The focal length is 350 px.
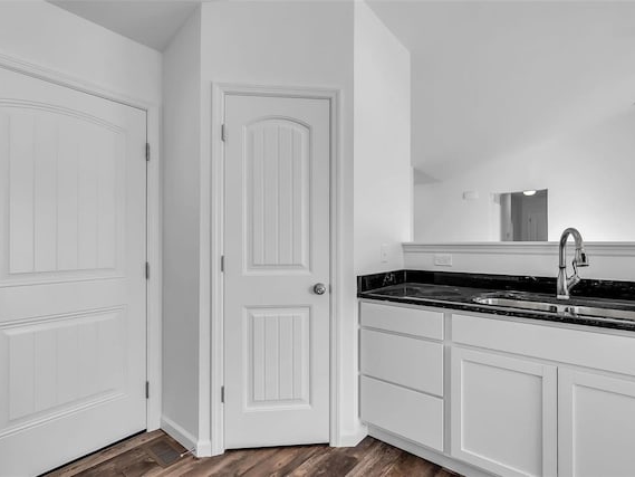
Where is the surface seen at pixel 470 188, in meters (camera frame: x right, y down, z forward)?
(2.41, -0.79, 5.52)

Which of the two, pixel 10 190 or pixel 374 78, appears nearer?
pixel 10 190

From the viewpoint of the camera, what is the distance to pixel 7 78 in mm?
1711

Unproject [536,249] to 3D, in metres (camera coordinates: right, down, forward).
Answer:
(1.23, 0.06, 1.97)

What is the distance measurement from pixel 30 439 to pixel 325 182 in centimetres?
194

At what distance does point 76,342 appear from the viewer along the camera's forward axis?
1.93 m

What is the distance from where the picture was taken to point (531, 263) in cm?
199

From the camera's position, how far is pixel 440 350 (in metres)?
1.67

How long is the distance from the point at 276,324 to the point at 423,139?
3101 millimetres

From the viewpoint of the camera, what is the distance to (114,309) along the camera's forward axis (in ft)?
6.79

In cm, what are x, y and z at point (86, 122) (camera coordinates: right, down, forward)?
(-125, -63, 196)

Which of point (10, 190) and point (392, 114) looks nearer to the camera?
point (10, 190)

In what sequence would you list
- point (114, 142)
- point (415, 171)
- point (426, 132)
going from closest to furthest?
1. point (114, 142)
2. point (426, 132)
3. point (415, 171)

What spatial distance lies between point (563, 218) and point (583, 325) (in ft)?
14.8

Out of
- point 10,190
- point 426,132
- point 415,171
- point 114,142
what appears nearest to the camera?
point 10,190

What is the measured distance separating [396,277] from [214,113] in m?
1.48

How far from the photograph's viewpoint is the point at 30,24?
1.78 metres

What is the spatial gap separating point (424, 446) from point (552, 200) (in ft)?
15.4

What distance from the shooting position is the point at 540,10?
2.07 meters

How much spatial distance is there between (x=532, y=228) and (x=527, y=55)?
3317mm

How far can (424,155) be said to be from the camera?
4600 mm

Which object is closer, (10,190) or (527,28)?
(10,190)

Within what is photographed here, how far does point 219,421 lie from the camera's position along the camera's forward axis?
190 cm
